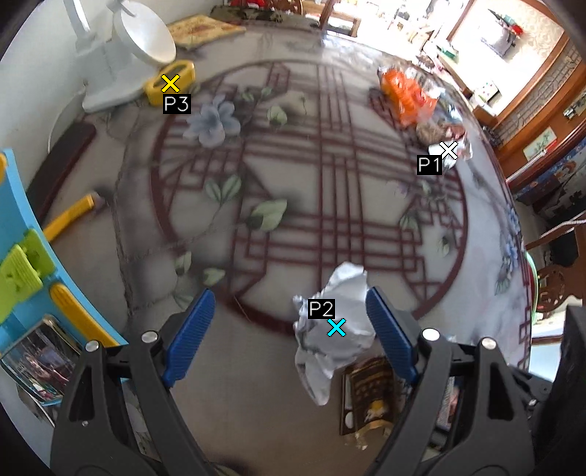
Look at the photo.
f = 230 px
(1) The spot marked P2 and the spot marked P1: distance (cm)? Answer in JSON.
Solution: {"estimate_cm": 29.0}
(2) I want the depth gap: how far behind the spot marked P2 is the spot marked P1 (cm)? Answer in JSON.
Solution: {"estimate_cm": 11.8}
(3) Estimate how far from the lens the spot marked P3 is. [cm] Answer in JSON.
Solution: {"estimate_cm": 22.3}
